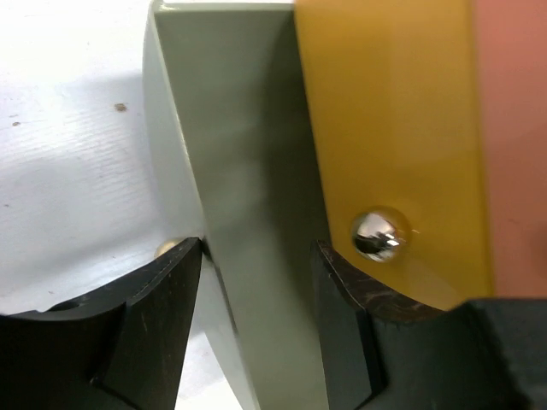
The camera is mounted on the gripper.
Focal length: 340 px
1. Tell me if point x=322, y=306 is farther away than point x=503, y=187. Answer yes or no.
Yes
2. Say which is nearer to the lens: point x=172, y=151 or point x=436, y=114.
Point x=436, y=114
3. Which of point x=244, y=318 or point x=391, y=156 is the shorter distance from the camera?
Point x=391, y=156
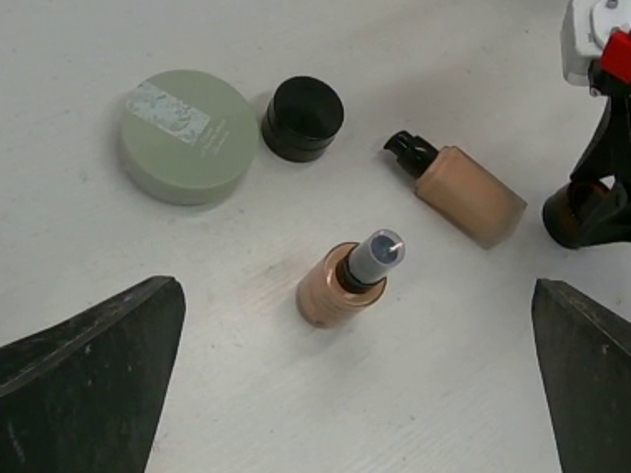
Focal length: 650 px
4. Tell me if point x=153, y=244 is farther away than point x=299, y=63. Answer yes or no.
No
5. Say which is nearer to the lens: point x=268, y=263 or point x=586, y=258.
Point x=268, y=263
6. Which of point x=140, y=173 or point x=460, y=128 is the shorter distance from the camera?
Point x=140, y=173
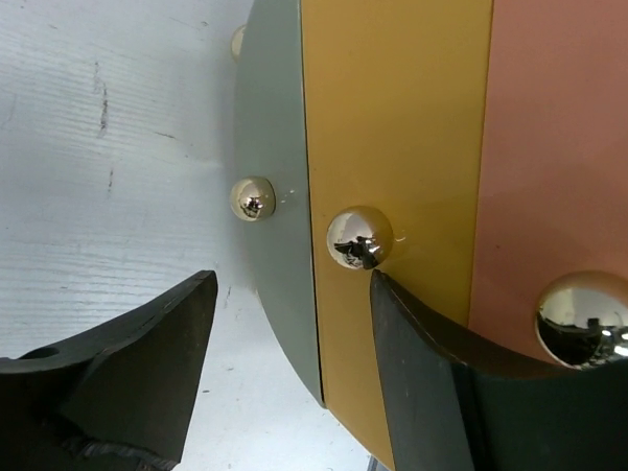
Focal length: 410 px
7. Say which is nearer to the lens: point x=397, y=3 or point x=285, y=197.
Point x=397, y=3
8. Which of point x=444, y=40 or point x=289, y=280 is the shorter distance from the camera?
Point x=444, y=40
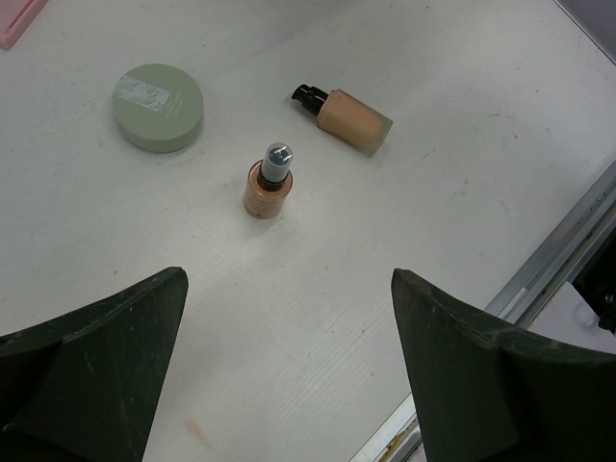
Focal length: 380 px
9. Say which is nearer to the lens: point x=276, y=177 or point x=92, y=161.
Point x=276, y=177
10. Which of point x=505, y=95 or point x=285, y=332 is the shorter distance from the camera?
Point x=285, y=332
